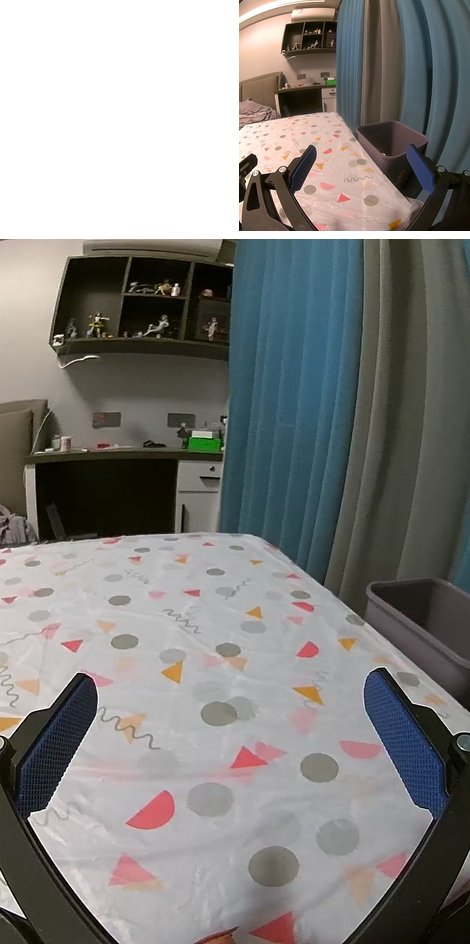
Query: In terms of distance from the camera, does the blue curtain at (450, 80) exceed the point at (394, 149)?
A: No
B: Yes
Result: A: No
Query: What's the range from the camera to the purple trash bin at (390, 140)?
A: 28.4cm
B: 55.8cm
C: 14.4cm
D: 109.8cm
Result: B: 55.8cm
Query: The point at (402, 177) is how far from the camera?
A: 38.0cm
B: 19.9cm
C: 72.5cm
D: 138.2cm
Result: A: 38.0cm
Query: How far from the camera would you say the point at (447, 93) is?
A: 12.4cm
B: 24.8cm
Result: B: 24.8cm
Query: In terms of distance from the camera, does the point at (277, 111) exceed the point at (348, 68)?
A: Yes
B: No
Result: A: Yes
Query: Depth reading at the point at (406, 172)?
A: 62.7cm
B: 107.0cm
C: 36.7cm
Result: C: 36.7cm
